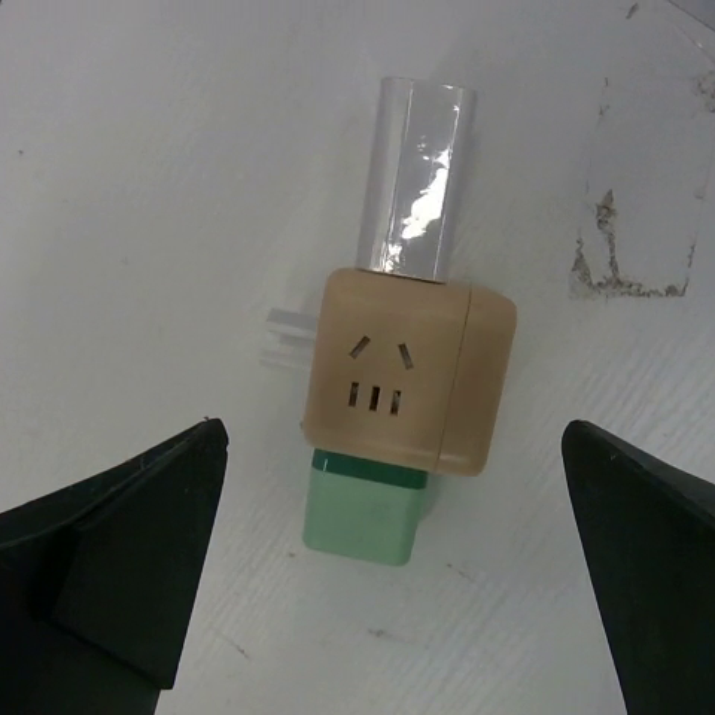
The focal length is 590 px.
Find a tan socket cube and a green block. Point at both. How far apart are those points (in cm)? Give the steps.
Tan socket cube: pixel (411, 353), depth ≈ 17.1 cm
Green block: pixel (365, 505), depth ≈ 20.5 cm
Offset across the image ≈ 5.5 cm
Depth offset = 20.5 - 17.1 = 3.4 cm
Distance = sqrt(offset across the image^2 + depth offset^2) = sqrt(5.5^2 + 3.4^2) = 6.5 cm
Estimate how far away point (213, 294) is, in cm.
23.4
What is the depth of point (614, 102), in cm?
21.8
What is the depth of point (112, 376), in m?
0.24
